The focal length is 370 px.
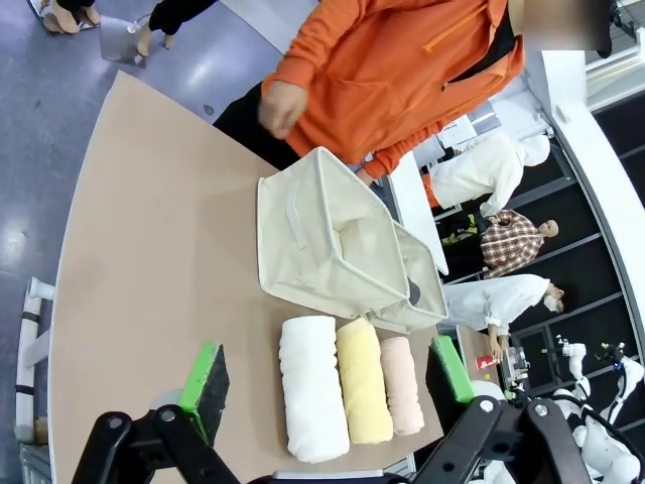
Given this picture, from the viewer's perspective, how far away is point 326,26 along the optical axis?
0.566 m

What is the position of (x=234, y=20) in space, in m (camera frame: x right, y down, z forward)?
(-0.709, -1.849, 2.515)

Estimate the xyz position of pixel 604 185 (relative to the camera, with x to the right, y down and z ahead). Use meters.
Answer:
(3.649, -0.812, 3.656)

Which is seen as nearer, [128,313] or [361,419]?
[128,313]

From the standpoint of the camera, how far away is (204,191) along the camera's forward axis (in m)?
0.519

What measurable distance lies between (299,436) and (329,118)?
656 millimetres

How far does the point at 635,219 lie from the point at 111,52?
5.263 meters

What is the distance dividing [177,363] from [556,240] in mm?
4976

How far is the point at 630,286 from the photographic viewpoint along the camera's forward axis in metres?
3.159

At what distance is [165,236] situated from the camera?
431mm

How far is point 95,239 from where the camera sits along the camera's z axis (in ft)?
1.129

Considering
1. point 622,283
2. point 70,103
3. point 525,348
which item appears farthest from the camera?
point 525,348

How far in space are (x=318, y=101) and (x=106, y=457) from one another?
2.656ft

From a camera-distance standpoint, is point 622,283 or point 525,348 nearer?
point 622,283

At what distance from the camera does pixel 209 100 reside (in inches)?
77.50

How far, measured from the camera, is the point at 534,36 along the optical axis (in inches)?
22.63

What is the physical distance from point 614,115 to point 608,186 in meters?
1.241

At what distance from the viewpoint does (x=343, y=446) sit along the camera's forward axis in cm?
45.3

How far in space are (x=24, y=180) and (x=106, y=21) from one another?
1.030m

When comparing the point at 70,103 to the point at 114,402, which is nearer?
the point at 114,402

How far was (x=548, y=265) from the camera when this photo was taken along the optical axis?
4102mm

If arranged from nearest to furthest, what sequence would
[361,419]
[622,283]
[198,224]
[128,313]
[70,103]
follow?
[128,313]
[198,224]
[361,419]
[70,103]
[622,283]

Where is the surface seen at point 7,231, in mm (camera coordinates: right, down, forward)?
(-985, -52, 839)
